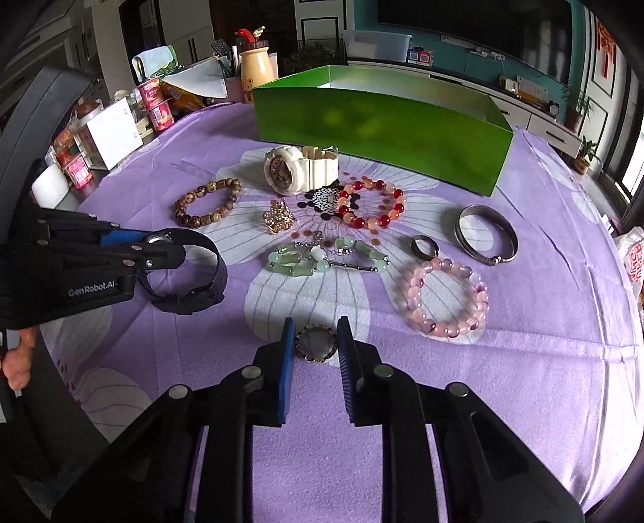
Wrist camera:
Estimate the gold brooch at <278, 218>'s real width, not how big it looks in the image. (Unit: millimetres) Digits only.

20

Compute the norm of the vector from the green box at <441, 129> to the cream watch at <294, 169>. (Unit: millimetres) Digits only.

135

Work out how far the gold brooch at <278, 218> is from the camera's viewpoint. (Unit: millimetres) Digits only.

177

